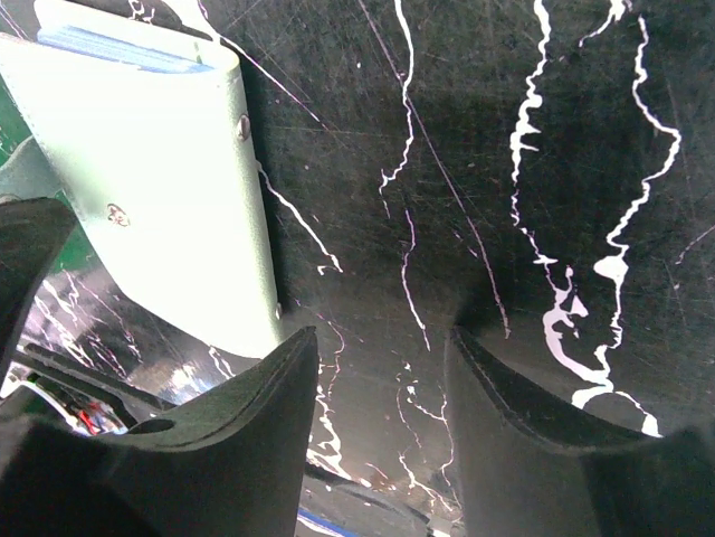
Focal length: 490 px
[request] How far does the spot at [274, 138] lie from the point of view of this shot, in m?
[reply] I'd say 0.134 metres.
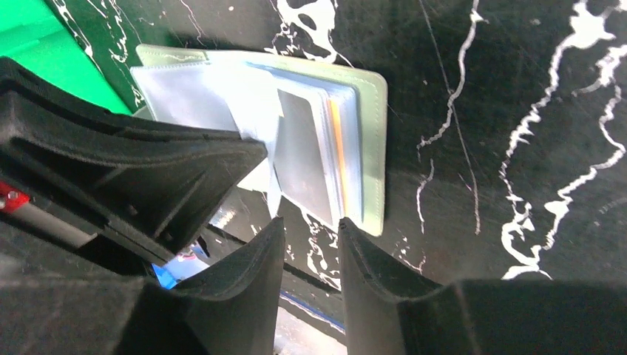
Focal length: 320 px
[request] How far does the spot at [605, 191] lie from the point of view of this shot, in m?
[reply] I'd say 0.113 metres.
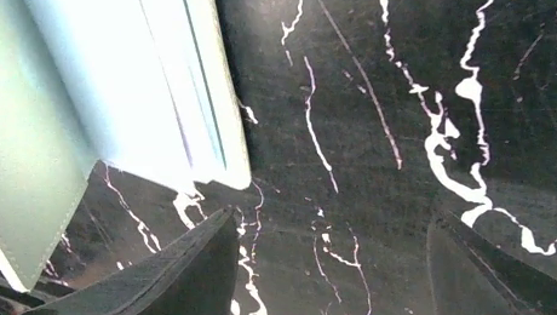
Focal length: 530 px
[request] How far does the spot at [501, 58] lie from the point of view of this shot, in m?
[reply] I'd say 0.133 metres.
